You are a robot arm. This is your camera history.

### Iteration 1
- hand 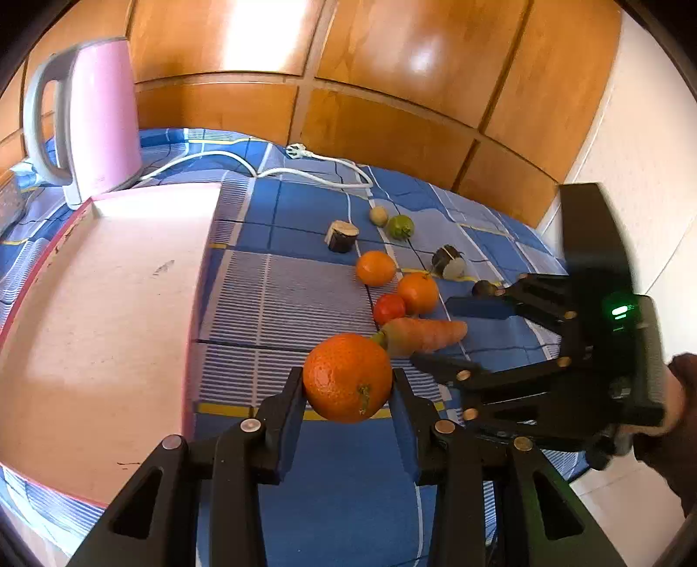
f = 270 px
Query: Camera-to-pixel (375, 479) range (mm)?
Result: About 130 mm.
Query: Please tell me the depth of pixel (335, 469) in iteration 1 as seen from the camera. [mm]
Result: About 129 mm.
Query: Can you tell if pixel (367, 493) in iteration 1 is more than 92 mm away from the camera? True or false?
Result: True.

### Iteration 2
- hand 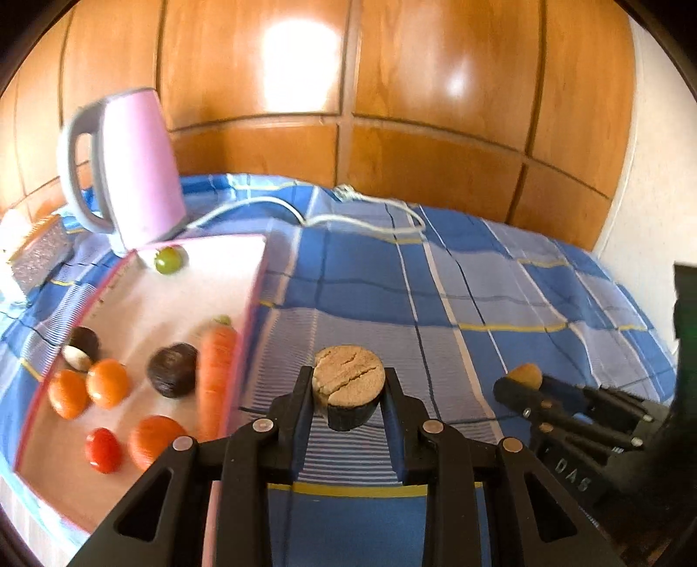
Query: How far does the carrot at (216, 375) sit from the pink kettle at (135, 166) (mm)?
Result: About 305 mm.
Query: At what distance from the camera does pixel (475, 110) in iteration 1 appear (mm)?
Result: About 413 mm.
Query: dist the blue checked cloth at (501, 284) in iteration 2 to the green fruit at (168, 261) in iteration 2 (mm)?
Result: About 407 mm.
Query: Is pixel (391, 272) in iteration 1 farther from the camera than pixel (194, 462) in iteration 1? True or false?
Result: True.
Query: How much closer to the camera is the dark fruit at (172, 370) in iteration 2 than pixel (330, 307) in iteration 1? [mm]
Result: 69 mm.
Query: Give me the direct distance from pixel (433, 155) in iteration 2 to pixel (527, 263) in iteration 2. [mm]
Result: About 260 mm.
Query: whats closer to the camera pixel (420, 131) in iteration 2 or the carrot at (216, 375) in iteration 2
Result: The carrot at (216, 375) in iteration 2.
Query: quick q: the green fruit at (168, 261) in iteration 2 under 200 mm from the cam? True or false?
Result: False.
